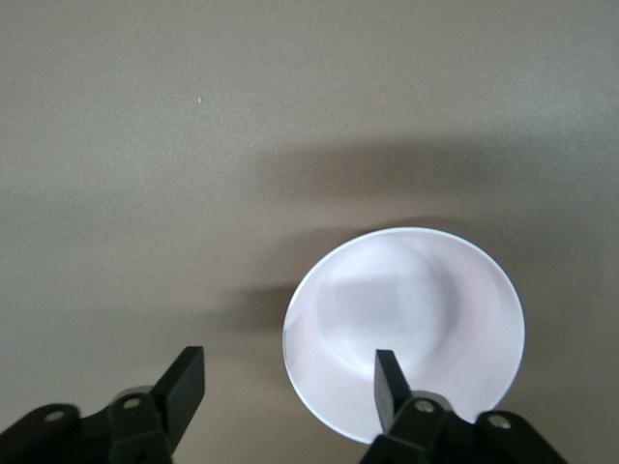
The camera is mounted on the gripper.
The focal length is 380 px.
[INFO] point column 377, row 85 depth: 201 mm
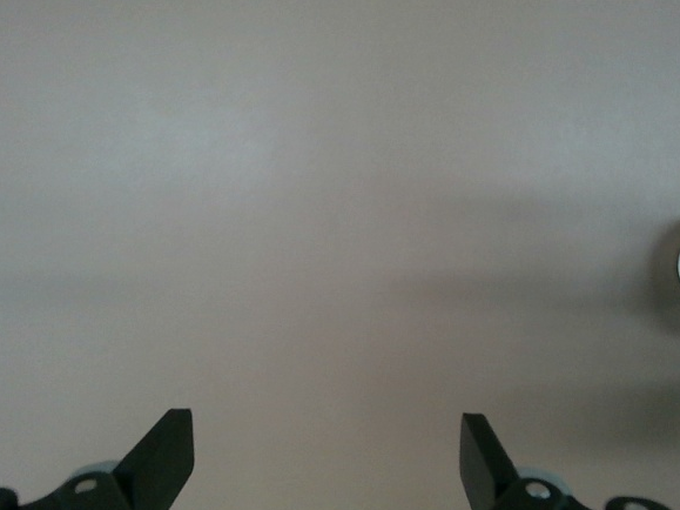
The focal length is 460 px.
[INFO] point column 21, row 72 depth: 521 mm
